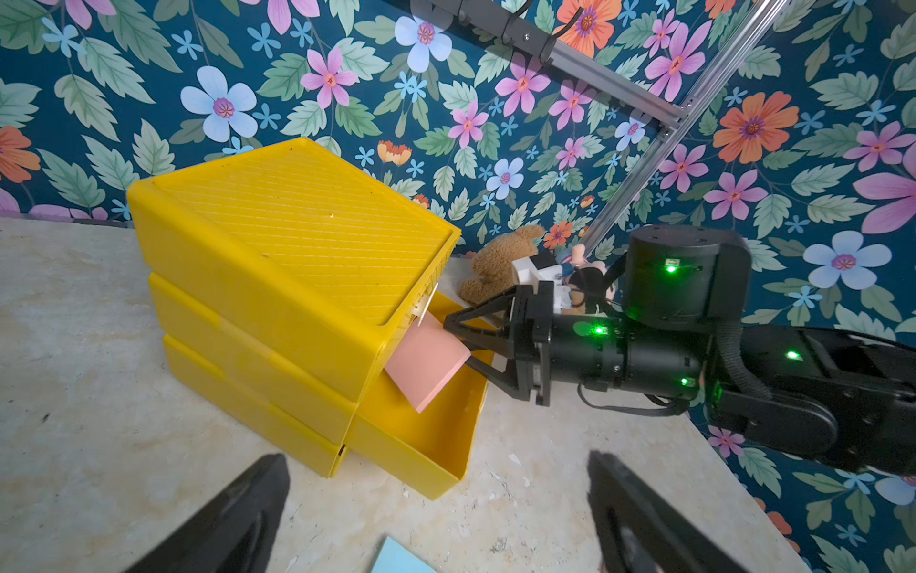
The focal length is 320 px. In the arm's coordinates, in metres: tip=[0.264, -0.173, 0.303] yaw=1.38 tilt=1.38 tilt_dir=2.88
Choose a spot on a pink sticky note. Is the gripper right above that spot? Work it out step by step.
Pink sticky note: pixel (426, 365)
Going straight down, the gripper lands: below the image
Offset right in the image ≈ 0.032 m
Offset up in the image ≈ 0.141 m
Image right, in the arm's axes = (cos(yaw), sin(yaw)) = (cos(1.38), sin(1.38)) = (0.190, 0.982)
Image up, in the arm's axes = (-sin(yaw), cos(yaw)) = (-0.982, 0.190)
Move = offset right · image right + offset up · image up = 0.032 · (0.190, 0.982) + 0.141 · (-0.982, 0.190) = (-0.132, 0.058) m
Goal = tip + move = (0.264, -0.173) + (-0.132, 0.058) = (0.132, -0.115) m
Length of the move = √((-0.132)² + 0.058²) = 0.144 m
Lined up (within 0.02 m)? 0.144 ≥ 0.02, so no
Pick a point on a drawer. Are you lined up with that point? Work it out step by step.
Drawer: pixel (421, 461)
Going straight down, the gripper lands: below the image
Offset right in the image ≈ 0.045 m
Offset up in the image ≈ 0.080 m
Image right, in the arm's axes = (cos(yaw), sin(yaw)) = (cos(1.38), sin(1.38)) = (0.190, 0.982)
Image up, in the arm's axes = (-sin(yaw), cos(yaw)) = (-0.982, 0.190)
Move = offset right · image right + offset up · image up = 0.045 · (0.190, 0.982) + 0.080 · (-0.982, 0.190) = (-0.070, 0.059) m
Goal = tip + move = (0.264, -0.173) + (-0.070, 0.059) = (0.194, -0.114) m
Length of the move = √((-0.070)² + 0.059²) = 0.092 m
Lined up (within 0.02 m)? 0.092 ≥ 0.02, so no
